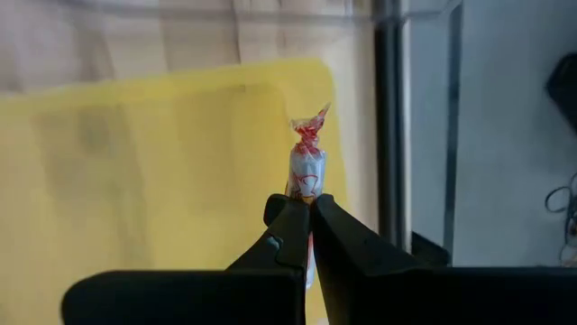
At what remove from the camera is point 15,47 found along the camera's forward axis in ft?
0.598

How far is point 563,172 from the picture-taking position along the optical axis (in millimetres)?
1946

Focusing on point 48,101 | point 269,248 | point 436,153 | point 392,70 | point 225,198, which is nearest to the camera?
point 269,248

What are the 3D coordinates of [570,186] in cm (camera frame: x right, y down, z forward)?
(194.5, 17.8, 199.9)

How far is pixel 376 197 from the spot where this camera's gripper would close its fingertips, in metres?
0.209

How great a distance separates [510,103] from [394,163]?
1.838 meters

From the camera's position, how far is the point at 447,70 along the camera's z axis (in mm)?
1457

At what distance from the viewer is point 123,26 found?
201 millimetres

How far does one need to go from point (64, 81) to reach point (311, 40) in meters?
0.186

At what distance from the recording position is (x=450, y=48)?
1437 mm

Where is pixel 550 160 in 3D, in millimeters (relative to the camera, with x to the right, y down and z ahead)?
(1704, -2, 1880)

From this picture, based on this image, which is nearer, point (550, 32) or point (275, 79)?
point (275, 79)

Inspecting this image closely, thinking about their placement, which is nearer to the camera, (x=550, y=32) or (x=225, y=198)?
(x=225, y=198)

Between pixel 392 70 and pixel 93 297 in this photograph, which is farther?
pixel 392 70

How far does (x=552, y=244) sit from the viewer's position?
202.0 cm

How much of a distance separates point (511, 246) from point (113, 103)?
7.771 ft

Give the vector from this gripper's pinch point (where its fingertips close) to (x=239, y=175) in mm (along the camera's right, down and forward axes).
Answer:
(-50, -6, 136)

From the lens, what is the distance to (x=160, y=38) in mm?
210

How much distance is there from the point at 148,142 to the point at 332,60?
16.8 cm

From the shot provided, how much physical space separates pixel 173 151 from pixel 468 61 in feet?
5.576

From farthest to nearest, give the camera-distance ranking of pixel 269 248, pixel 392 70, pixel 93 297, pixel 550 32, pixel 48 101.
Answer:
1. pixel 550 32
2. pixel 392 70
3. pixel 48 101
4. pixel 269 248
5. pixel 93 297

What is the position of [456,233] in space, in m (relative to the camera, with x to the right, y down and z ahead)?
(0.983, 0.421, 1.691)

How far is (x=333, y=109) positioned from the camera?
26.9 centimetres

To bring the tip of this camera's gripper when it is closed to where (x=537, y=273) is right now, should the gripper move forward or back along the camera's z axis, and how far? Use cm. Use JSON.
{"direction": "back", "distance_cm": 7.3}

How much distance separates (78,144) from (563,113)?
2522 mm

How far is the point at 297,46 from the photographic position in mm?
249

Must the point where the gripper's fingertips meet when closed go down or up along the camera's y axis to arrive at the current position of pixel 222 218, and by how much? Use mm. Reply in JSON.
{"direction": "down", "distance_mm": 30}
